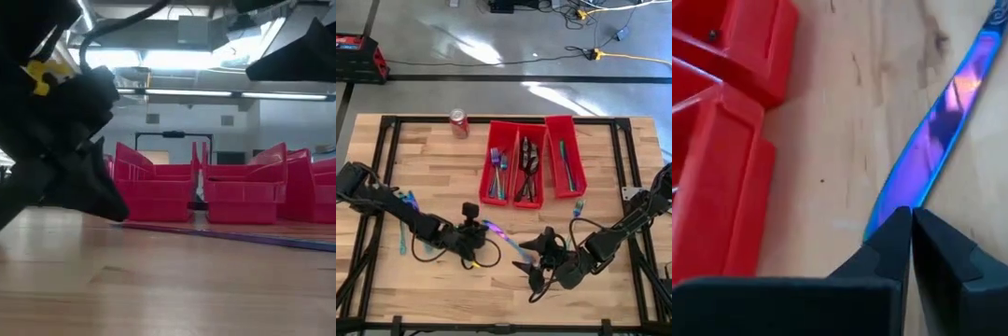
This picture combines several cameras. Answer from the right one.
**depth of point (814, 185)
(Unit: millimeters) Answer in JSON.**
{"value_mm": 163}

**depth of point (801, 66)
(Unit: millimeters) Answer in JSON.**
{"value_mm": 207}

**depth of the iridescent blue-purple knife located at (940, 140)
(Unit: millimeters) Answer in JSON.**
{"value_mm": 117}

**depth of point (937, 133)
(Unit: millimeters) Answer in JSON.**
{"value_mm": 119}

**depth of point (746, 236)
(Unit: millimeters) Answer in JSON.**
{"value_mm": 152}

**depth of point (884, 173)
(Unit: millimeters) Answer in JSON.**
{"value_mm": 136}

